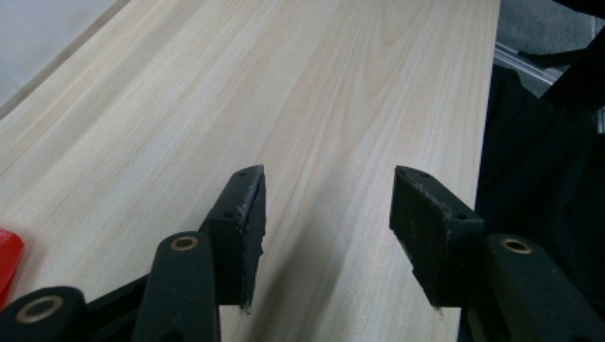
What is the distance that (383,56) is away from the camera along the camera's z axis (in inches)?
7.22

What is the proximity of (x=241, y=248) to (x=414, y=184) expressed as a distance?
0.049 m

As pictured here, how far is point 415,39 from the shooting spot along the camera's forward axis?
19.5cm

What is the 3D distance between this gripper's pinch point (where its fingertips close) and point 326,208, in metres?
0.026

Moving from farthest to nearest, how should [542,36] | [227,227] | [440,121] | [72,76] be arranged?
[542,36], [440,121], [72,76], [227,227]

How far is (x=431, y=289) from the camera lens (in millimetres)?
75

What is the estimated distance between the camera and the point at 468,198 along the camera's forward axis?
15.3 cm

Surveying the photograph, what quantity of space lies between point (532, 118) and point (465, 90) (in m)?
0.154

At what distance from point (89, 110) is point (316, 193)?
106mm

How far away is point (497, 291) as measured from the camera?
5.8 centimetres

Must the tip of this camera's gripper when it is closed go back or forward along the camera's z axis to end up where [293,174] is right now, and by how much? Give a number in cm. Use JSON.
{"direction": "forward", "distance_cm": 2.8}

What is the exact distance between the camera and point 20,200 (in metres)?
0.116

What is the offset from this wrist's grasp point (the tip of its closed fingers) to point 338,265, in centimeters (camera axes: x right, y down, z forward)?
(0.5, 3.2, 1.5)

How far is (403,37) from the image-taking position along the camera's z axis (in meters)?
0.193

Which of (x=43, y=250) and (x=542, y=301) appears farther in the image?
(x=43, y=250)

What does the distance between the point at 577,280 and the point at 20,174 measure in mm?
308

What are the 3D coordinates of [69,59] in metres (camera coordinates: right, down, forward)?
(-0.109, -0.052, 0.143)

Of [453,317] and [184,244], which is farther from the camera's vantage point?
[453,317]

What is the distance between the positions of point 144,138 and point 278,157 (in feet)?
0.194

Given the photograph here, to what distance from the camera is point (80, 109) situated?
134mm

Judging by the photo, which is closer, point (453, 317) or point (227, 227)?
point (227, 227)

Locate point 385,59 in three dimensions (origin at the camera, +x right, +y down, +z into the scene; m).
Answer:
(0.049, -0.066, 0.183)

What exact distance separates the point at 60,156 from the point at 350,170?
0.405 ft

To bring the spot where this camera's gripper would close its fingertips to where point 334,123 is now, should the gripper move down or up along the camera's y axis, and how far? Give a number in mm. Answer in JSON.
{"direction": "up", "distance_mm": 32}

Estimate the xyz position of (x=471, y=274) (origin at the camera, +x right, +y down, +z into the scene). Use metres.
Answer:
(0.038, 0.023, 0.070)

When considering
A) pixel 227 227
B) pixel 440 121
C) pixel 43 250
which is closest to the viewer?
pixel 227 227

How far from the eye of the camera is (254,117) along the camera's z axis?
150 millimetres
